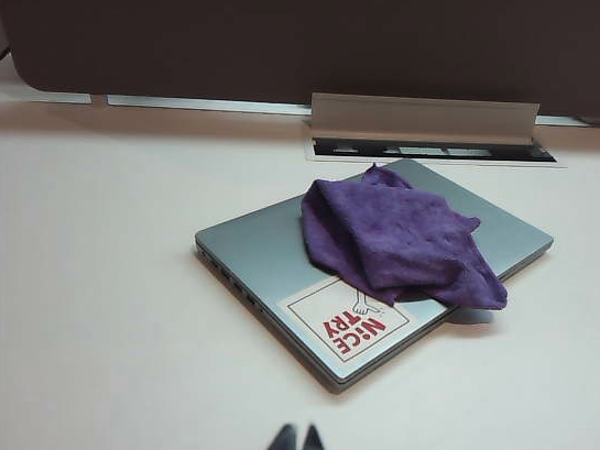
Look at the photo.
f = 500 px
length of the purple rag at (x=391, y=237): 9 inches
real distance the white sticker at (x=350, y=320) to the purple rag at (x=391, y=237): 4 inches
